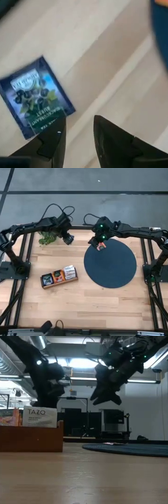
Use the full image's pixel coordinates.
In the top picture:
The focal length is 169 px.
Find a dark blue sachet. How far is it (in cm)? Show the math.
Location: (34, 96)
Edges: (10, 111), (59, 83)
Apparent size = √((59 - 10)² + (111 - 83)²) = 56 px
True size ≈ 6.6 cm
Depth = focal length · true size / apparent size = 169 · 6.6 / 56 = 19.9 cm
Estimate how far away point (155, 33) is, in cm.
21.9
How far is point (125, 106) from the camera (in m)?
0.210
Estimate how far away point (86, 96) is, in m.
0.206
